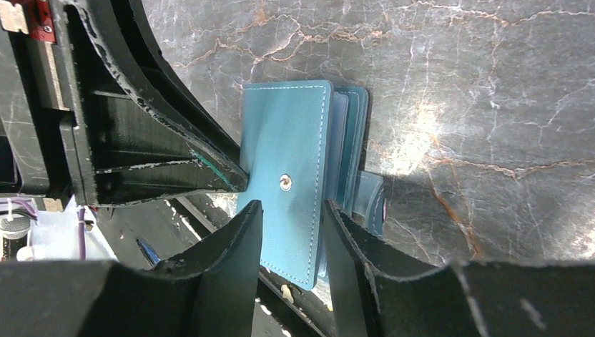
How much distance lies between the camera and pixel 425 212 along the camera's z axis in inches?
5.41

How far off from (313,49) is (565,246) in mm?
143

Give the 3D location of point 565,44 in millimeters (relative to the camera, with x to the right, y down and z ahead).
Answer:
(92, -43, 107)

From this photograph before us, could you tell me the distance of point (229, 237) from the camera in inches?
3.71

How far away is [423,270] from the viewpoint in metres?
0.068

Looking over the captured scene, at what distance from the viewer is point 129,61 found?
0.126 meters

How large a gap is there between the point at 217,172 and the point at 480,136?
129mm

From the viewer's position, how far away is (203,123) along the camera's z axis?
0.178 m

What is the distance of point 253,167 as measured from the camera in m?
0.180

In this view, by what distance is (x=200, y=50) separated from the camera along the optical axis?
24.3cm

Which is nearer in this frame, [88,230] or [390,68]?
[390,68]

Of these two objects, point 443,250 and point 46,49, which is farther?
point 443,250

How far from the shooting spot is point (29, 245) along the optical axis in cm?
63.8

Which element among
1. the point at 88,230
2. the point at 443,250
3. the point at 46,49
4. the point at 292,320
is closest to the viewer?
the point at 46,49

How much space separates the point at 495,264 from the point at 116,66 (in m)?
0.135

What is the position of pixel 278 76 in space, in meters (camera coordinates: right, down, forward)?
(-0.012, -0.057, 0.191)

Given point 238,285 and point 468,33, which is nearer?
point 238,285

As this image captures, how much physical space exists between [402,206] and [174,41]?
23.8 centimetres

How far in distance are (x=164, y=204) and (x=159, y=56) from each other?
161mm

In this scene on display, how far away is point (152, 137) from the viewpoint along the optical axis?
0.153 meters

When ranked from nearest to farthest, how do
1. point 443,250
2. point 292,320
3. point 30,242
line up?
point 443,250, point 292,320, point 30,242

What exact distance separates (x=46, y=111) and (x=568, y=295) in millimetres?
162

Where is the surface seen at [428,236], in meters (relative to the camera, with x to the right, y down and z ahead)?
(0.058, 0.030, 0.137)
